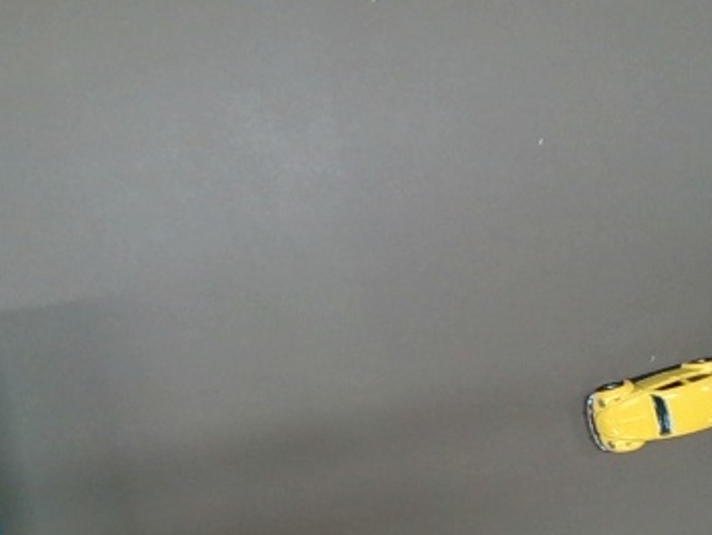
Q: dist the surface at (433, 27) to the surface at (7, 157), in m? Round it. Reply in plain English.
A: Around 0.31 m.
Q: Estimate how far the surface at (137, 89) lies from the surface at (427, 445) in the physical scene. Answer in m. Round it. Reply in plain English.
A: ~0.32 m
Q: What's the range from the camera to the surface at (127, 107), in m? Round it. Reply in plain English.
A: Depth: 0.53 m.
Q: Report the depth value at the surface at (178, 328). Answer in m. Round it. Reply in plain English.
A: It's about 0.54 m away.
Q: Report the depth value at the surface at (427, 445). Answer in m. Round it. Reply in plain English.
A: Roughly 0.56 m from the viewpoint.
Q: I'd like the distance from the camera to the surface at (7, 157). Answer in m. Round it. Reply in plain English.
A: It's 0.52 m away.
